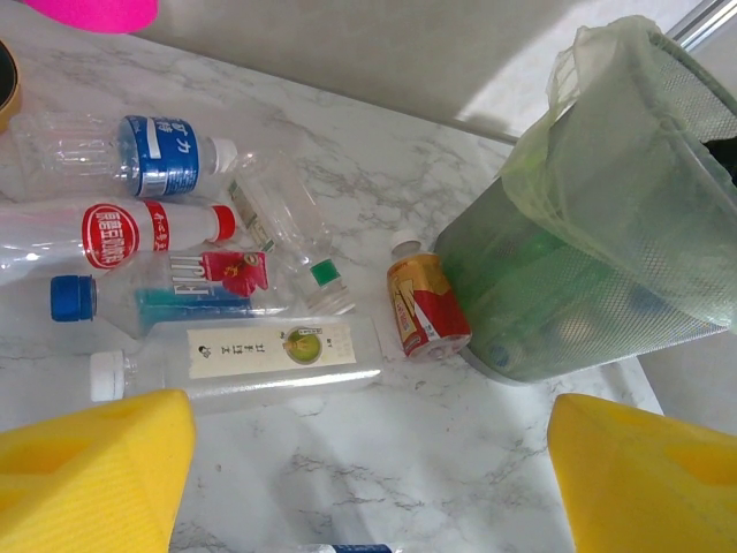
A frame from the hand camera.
> If the robot must leave behind whichever item appears nearer the bottom of the photo, which of the blue-capped bottle located at x=157, y=287 or the marble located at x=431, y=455 does it take?
the blue-capped bottle
> From the camera's view, which side of the gripper is the marble on, left or right?
right
> After swapping the positions of the blue-capped bottle located at x=157, y=287 and the marble in an editor, which side of the marble is the blue-capped bottle located at x=157, y=287 on, left or right?
right
